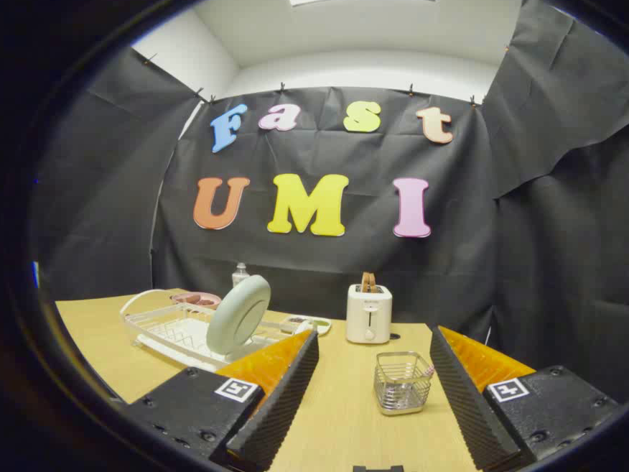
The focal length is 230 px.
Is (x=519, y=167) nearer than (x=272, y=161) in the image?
Yes

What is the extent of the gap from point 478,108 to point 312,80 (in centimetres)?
103.8

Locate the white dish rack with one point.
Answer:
(170, 330)

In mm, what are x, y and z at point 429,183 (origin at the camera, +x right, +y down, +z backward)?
(504, -281, -931)

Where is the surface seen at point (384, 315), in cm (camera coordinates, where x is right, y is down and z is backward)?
(17.9, 24.6, -57.0)

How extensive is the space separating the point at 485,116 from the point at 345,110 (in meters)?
0.79

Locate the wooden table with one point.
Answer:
(342, 416)

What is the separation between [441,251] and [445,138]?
67.0 cm

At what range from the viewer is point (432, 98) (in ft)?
3.25

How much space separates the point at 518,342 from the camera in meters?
0.50

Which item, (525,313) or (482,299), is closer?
(525,313)

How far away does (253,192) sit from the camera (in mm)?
1072

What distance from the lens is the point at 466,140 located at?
35.04 inches

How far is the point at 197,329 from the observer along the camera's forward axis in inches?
21.11

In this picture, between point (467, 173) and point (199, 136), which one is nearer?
point (467, 173)

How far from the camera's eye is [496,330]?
0.68 m

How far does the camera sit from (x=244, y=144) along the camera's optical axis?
1.13 metres

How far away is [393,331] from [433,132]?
107.6 cm

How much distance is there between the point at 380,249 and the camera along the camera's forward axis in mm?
939
